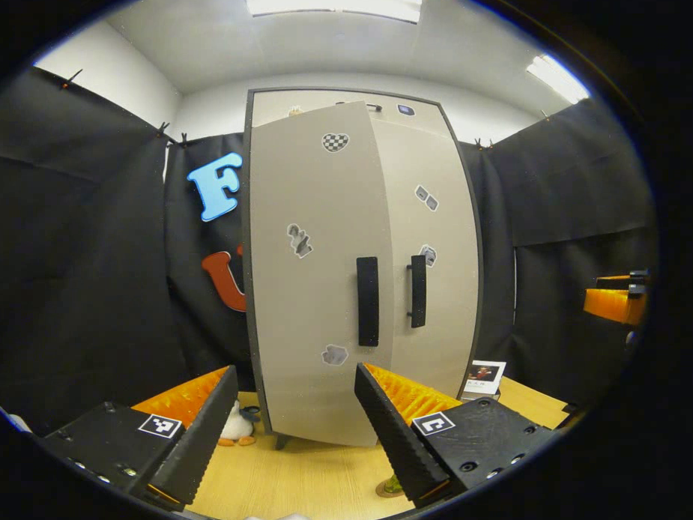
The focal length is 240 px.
**Measure how far the spot at (483, 374) and point (317, 120) are from each other. Answer in cm. Format: JSON**
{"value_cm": 92.1}

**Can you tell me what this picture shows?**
A gripper with black and orange fingers faces a beige two-door cabinet with stickers on it, standing on a wooden table surrounded by black curtains.

**Depth to the spot at (483, 374), please. Answer in cm. Format: JSON**
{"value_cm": 63.7}

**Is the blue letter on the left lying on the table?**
No, it's up against the black curtain.

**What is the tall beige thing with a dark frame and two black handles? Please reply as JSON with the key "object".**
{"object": "cabinet"}

